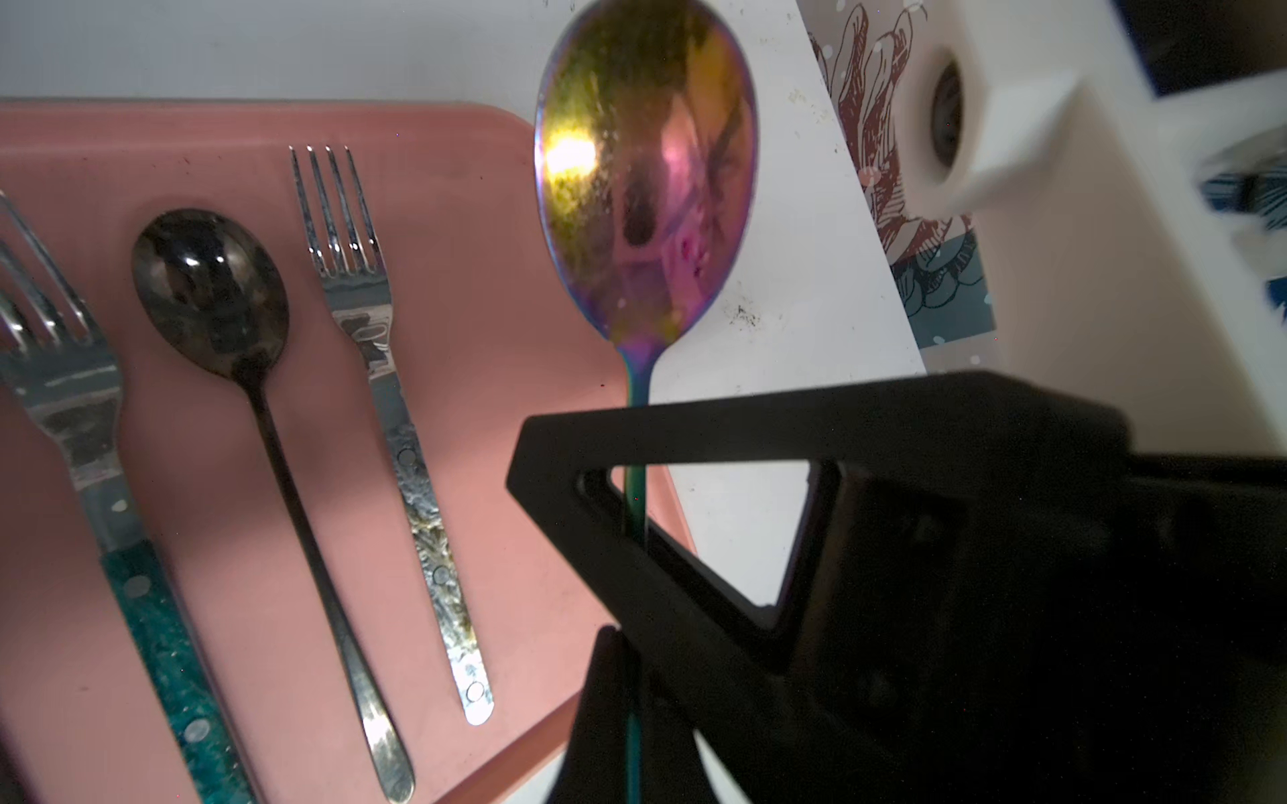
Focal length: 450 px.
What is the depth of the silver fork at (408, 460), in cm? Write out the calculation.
True size ≈ 23.5 cm
Opposite edges: (315, 151), (487, 718)
Apparent size = √((487 − 315)² + (718 − 151)²) = 593 px
Distance from the camera = focal length × true size ÷ apparent size = 450 × 23.5 ÷ 593 = 17.8 cm
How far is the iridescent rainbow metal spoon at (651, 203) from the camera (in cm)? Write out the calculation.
True size ≈ 4.0 cm
Opposite edges: (539, 203), (750, 203)
Apparent size = 750 − 539 = 211 px
Distance from the camera = focal length × true size ÷ apparent size = 450 × 4.0 ÷ 211 = 8.5 cm
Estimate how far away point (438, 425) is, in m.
0.198
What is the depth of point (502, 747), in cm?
19.1
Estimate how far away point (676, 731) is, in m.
0.067
